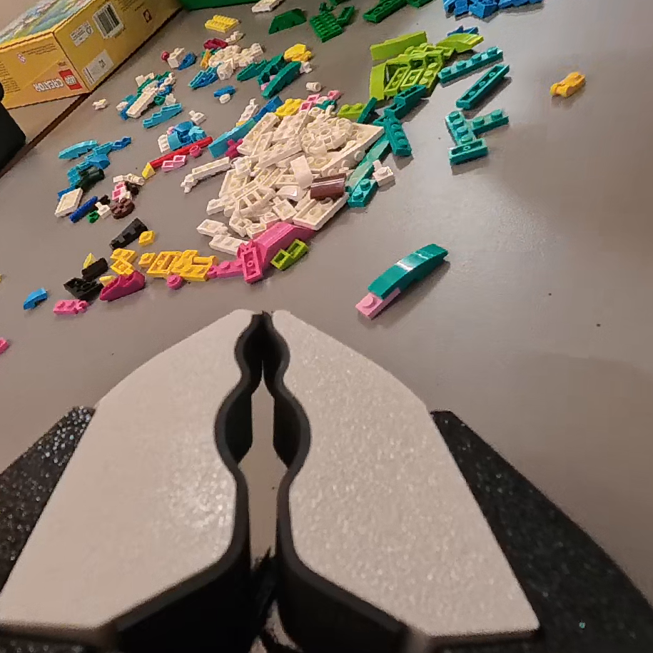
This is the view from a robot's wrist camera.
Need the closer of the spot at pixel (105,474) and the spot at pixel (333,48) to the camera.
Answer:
the spot at pixel (105,474)
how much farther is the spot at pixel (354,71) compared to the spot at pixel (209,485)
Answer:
29.7 cm
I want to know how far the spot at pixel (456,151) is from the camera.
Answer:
27.1 cm
